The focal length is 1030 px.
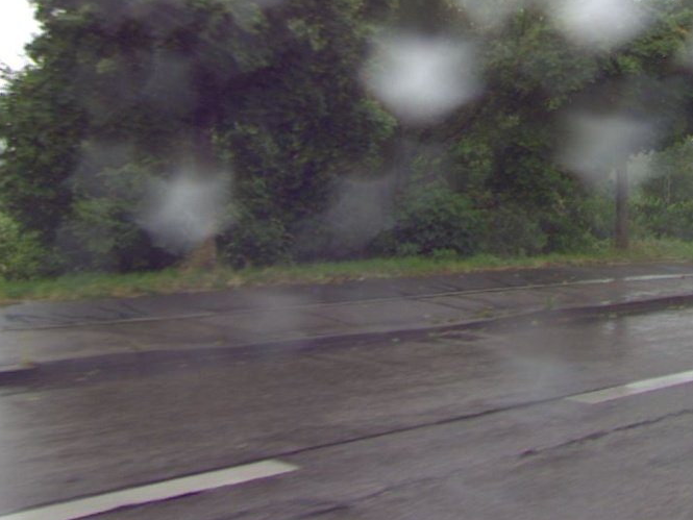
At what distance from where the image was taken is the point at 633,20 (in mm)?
18632

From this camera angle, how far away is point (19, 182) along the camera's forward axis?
60.4 ft

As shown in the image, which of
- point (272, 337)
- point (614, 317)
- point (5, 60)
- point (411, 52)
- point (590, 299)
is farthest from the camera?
point (5, 60)

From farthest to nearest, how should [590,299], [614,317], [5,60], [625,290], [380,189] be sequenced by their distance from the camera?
1. [380,189]
2. [5,60]
3. [625,290]
4. [590,299]
5. [614,317]

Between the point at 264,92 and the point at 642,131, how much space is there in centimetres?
920

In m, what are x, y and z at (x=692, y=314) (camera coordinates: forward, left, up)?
(13.66, -4.36, -0.64)

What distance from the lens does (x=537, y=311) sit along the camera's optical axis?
13.0 m

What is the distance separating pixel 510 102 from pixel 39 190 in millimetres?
9024

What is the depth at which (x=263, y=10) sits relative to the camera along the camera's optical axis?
13362 mm

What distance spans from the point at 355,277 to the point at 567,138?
7.01 meters

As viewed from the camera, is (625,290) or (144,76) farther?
(625,290)

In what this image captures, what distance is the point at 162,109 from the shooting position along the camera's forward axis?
1374 cm

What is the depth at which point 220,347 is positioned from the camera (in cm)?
957

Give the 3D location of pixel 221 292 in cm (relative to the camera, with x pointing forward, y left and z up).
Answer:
(1295, 159, -39)

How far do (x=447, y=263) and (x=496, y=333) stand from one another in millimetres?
5420

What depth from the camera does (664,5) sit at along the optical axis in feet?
66.3

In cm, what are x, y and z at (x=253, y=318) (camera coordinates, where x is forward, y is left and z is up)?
(1095, 99, -59)

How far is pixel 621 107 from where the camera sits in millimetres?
19804

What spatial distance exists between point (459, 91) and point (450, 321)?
1279 centimetres

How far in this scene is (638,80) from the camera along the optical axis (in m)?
18.9

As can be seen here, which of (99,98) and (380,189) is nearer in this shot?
(99,98)

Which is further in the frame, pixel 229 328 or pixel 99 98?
pixel 99 98

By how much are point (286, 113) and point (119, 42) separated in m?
2.73
